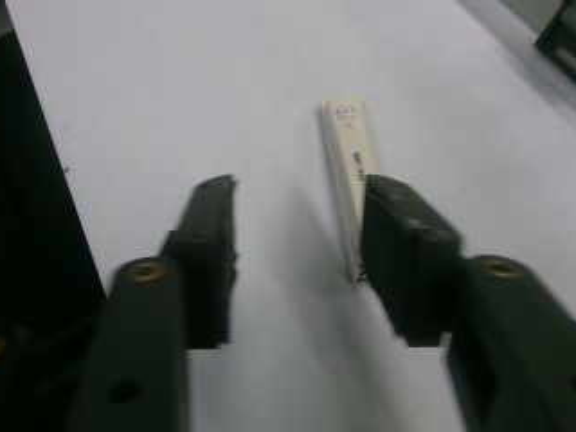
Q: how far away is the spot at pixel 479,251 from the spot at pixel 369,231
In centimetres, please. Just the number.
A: 5.6
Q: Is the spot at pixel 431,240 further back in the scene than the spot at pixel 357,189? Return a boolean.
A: False
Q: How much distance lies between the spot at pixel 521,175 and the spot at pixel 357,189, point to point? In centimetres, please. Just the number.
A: 5.9
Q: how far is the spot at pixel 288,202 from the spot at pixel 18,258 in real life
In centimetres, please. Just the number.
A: 17.2
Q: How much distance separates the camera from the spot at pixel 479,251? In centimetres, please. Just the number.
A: 12.9
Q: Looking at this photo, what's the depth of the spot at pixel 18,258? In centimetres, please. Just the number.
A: 21.3
